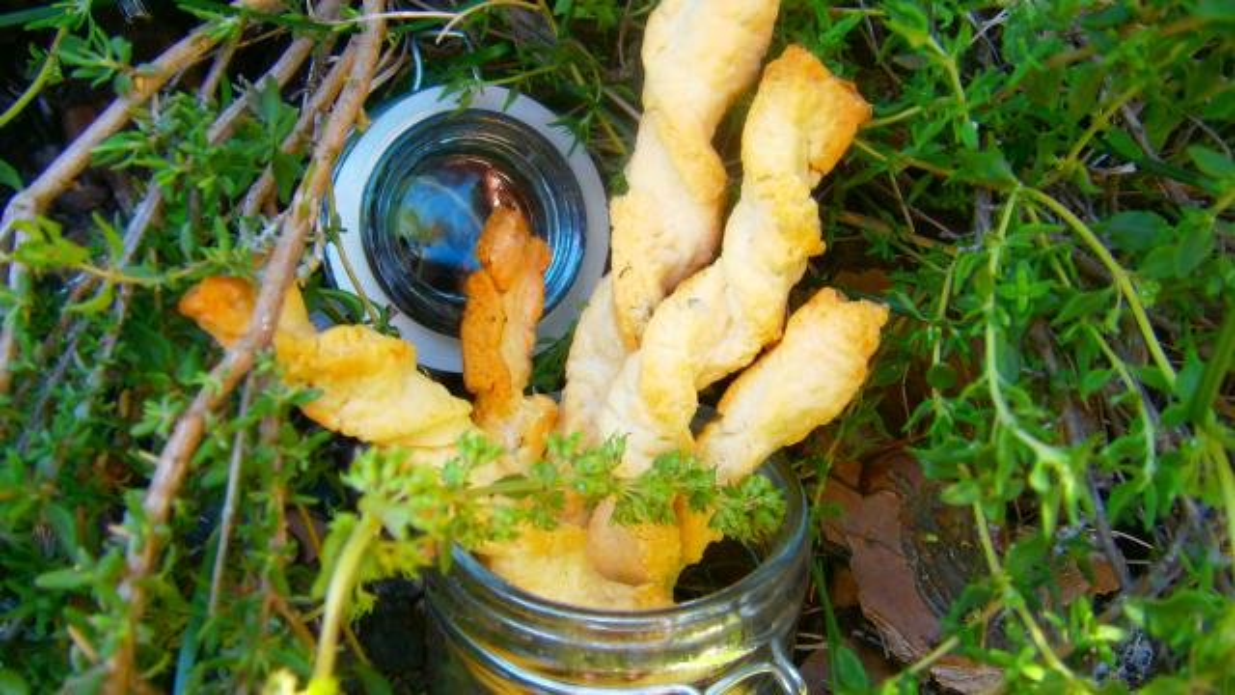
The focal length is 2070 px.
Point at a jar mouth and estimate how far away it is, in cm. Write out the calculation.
Location: (707, 603)
Edge pixels: (506, 603), (807, 537)
Span in pixels = sqrt((807 - 506)^2 + (603 - 537)^2) = 308 px
Actual span ≈ 7.2 cm
Distance = focal length * actual span / span in pixels = 2070 * 7.2 / 308 = 48.4 cm
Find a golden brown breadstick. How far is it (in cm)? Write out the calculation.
Location: (745, 259)
Edge pixels: (626, 475), (834, 78)
Span in pixels = sqrt((834 - 626)^2 + (475 - 78)^2) = 448 px
Actual span ≈ 10.0 cm
Distance = focal length * actual span / span in pixels = 2070 * 10.0 / 448 = 46.2 cm
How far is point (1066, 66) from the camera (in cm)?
47.5
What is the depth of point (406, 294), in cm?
57.3
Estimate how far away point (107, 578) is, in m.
0.406
